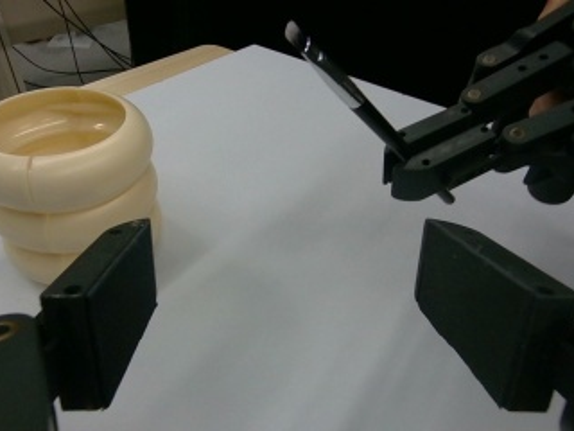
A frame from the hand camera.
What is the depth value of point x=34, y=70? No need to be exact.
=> I'd say 190 cm.
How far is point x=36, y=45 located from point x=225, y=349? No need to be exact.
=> About 258 cm apart.
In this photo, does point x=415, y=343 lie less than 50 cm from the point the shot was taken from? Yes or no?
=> yes
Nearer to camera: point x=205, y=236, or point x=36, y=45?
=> Point x=205, y=236 is the nearer one.
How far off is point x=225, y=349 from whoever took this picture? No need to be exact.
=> Estimated at 23 cm.
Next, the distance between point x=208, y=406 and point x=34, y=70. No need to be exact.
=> Estimated: 228 cm.
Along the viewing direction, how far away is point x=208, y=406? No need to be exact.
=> Maybe 20 cm.
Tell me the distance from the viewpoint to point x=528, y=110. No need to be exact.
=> That's 20 cm.
